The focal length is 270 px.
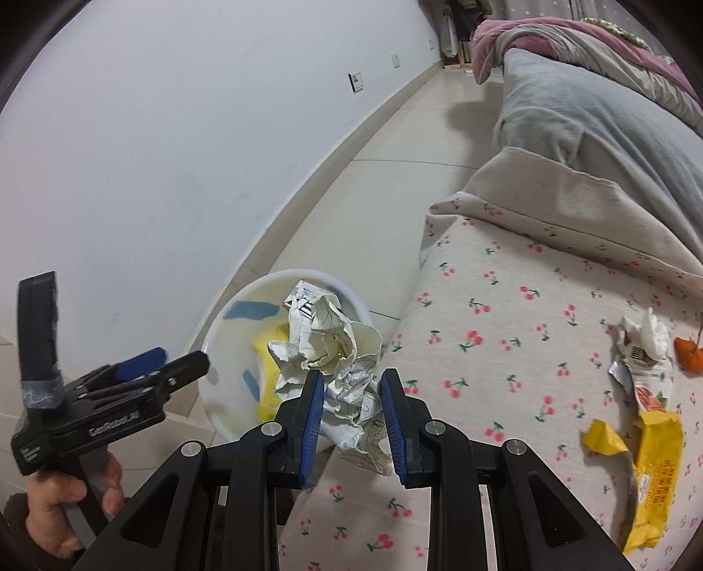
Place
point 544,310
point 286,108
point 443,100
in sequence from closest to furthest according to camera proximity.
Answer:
1. point 544,310
2. point 286,108
3. point 443,100

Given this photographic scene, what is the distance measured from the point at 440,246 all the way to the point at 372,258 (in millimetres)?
440

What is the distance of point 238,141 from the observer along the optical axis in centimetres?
55.1

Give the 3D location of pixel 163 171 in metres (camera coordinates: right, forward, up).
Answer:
(-0.401, 0.416, 0.290)

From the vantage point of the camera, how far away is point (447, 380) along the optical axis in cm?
16.9

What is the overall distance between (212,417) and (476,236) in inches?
11.48

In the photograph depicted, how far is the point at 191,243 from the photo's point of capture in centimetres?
53.0

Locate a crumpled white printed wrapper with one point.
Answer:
(642, 356)

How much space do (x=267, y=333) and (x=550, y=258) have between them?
1.024 feet

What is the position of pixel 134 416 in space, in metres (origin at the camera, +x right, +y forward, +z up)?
(-0.117, 0.101, -0.058)

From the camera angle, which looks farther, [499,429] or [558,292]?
[558,292]

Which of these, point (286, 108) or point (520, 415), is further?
point (286, 108)

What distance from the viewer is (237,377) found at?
289mm

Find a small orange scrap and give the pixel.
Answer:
(690,352)

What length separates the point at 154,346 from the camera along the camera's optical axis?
19.35 inches

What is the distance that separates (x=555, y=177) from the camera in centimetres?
14.3

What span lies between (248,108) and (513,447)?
804 mm

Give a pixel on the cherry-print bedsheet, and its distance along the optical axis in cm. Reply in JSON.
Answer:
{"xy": [505, 316], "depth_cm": 17.8}

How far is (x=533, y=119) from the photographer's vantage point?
135 millimetres

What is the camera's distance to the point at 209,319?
0.60 meters

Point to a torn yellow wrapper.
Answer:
[650, 466]
